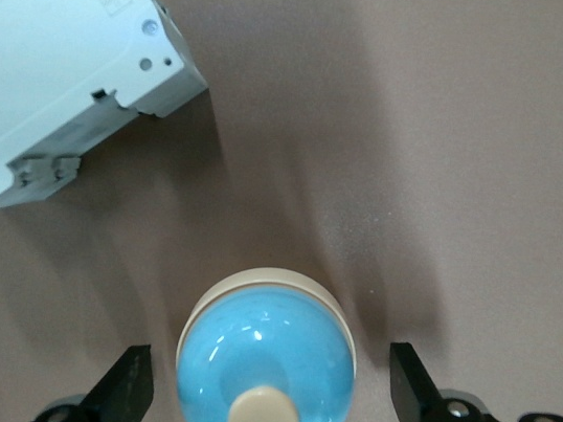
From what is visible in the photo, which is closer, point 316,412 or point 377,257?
point 316,412

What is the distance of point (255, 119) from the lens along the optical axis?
0.142 metres

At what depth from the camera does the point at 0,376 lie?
0.156 metres

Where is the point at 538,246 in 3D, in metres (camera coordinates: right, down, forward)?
(0.097, 0.013, 0.148)

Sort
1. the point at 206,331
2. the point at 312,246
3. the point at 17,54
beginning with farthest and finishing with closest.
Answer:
the point at 312,246, the point at 206,331, the point at 17,54

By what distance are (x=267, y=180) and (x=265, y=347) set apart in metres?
0.057

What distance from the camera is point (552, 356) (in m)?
0.154

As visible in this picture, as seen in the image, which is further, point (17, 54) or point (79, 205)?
point (79, 205)

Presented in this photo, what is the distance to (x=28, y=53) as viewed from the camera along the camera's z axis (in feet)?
0.349

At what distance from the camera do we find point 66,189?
146 mm

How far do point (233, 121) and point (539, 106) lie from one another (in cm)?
11.0

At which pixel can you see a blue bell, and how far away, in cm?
(268, 374), 11.9 cm

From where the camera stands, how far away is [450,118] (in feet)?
0.465

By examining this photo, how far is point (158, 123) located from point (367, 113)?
7.4 cm

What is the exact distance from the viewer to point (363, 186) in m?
0.146

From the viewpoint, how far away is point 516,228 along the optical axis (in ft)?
0.483

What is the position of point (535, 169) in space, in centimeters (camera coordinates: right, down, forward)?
(9.3, -1.5, 14.4)

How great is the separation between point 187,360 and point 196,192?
5.6 cm
